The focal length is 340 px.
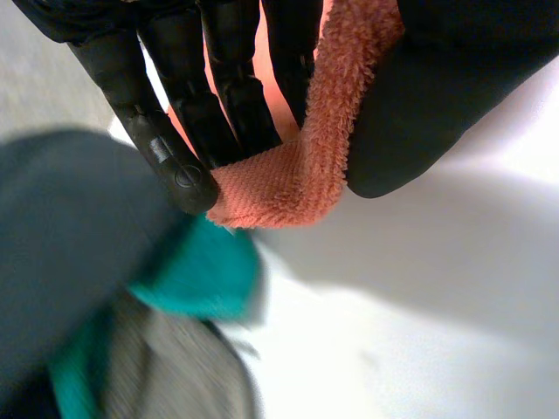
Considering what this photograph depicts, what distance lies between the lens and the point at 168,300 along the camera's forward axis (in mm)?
198

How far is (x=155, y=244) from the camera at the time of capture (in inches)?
7.78

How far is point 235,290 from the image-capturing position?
193 millimetres

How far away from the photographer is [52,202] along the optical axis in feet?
0.698

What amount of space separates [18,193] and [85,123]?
0.427m

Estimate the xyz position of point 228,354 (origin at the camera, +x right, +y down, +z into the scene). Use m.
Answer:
(-0.030, 0.082, 0.196)

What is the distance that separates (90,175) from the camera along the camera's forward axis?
0.706 feet

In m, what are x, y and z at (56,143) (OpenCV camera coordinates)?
(-0.160, -0.049, 0.243)

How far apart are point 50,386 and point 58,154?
0.492 ft

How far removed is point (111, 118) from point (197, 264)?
521 mm

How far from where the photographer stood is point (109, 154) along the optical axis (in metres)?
0.221

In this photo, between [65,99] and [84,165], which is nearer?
[84,165]

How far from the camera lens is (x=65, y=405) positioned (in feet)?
0.675

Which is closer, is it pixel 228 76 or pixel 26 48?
pixel 228 76

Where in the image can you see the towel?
[284,187]

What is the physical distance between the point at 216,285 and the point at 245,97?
0.108 m

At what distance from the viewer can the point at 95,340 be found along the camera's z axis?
0.220 meters
